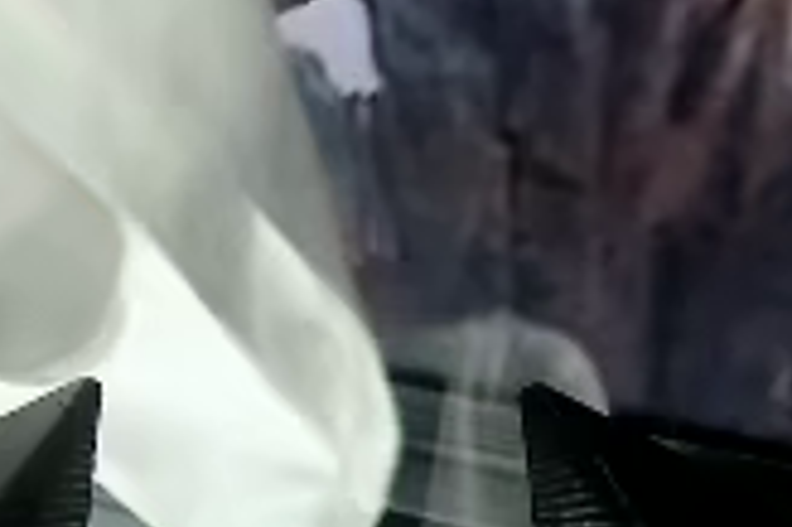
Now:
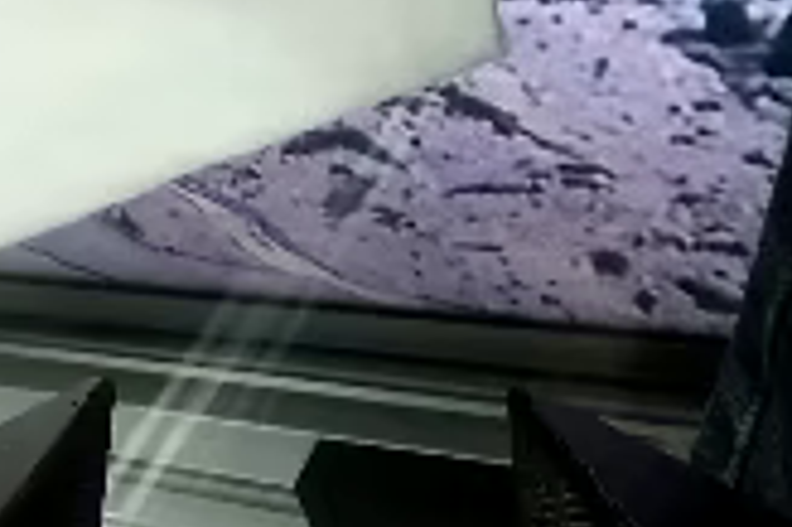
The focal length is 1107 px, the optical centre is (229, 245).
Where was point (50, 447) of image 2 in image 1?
on the gripper
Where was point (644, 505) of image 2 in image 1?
on the gripper
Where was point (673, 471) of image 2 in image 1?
on the gripper
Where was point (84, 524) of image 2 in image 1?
on the gripper
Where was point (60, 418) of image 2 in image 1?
on the gripper
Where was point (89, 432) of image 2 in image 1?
on the gripper
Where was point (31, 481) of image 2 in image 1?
on the gripper
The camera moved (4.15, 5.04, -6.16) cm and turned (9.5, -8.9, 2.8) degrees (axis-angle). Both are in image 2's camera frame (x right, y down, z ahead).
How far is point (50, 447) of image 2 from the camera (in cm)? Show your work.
In image 1: it moves with the camera, so can't triangulate
Estimated depth ~ 14.0 cm
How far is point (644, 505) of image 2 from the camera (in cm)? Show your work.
In image 1: it moves with the camera, so can't triangulate
Estimated depth ~ 12.2 cm
